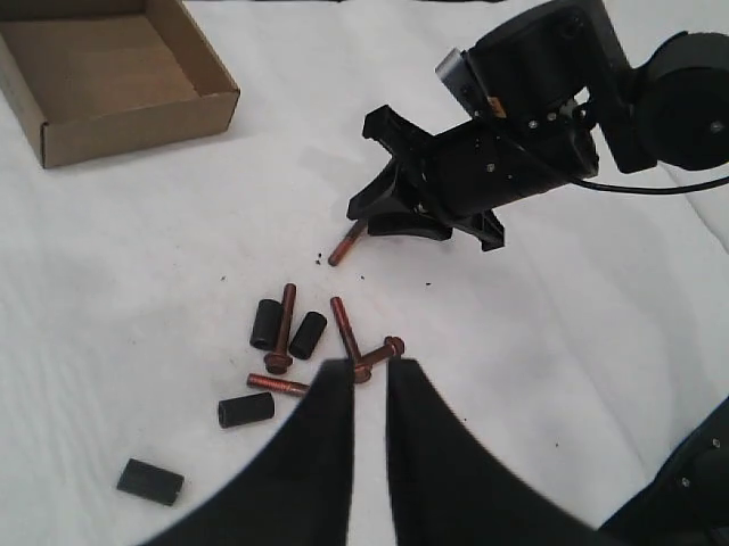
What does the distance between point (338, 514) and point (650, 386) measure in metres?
0.556

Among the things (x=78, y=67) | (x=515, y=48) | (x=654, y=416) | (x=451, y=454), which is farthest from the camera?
(x=654, y=416)

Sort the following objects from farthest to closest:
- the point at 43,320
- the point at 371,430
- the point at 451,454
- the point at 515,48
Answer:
the point at 371,430
the point at 43,320
the point at 515,48
the point at 451,454

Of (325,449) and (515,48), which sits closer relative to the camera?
(325,449)

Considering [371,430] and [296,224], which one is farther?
[296,224]

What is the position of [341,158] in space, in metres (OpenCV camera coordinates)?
(-0.023, -0.085, 0.530)

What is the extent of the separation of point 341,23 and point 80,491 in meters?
0.522

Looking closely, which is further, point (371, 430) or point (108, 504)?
point (371, 430)

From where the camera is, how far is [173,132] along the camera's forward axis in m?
0.448

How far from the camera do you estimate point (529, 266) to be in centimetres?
56.2

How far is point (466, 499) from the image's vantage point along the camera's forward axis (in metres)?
0.068

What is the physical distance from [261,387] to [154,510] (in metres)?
0.095

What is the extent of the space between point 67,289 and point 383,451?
9.41 inches

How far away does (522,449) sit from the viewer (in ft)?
1.474

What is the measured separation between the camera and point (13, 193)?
38.5 centimetres

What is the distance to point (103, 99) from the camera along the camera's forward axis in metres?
0.452

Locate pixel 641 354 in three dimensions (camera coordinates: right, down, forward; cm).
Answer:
(27.6, 10.5, 56.5)

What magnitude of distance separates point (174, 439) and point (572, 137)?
30.2cm

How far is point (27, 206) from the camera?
385 millimetres

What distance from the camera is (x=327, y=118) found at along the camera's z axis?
0.549 metres

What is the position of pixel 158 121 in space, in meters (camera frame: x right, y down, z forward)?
(-0.155, -0.096, 0.426)

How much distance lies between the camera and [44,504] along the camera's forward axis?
306mm

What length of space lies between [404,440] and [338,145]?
46.9 centimetres
